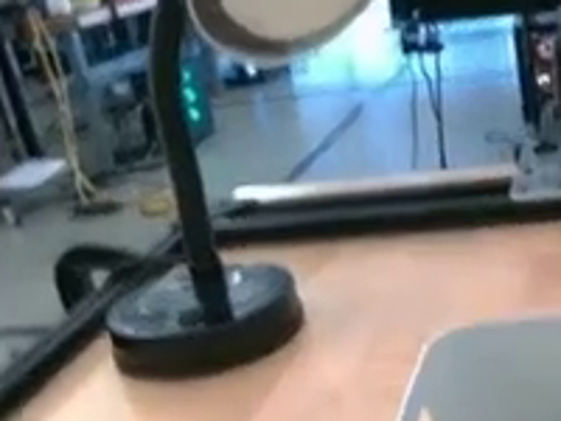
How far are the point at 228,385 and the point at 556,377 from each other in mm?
235

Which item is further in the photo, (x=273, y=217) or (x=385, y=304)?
(x=273, y=217)

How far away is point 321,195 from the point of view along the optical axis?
0.828 metres

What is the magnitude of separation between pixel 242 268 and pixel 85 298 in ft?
0.408

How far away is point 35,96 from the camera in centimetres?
452.7

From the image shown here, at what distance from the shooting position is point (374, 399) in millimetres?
489

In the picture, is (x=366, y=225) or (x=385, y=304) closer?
(x=385, y=304)

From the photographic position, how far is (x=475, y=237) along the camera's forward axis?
69.2 centimetres

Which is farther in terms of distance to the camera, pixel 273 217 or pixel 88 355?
pixel 273 217

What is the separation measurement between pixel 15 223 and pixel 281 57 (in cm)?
402.2

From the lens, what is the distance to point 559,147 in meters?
0.787

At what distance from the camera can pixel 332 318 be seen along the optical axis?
60.6cm

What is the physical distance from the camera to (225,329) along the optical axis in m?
0.564

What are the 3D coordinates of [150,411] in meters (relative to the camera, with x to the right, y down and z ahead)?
(-0.074, 0.116, 0.534)

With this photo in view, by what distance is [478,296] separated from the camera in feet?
1.923

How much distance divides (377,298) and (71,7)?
3.967 meters

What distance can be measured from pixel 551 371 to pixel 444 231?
1.185 feet

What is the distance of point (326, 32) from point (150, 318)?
217 mm

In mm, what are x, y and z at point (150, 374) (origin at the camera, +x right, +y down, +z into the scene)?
(-79, 103, 576)

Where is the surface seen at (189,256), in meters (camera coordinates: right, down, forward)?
(-0.060, 0.033, 0.638)

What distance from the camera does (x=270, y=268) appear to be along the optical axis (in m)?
0.644
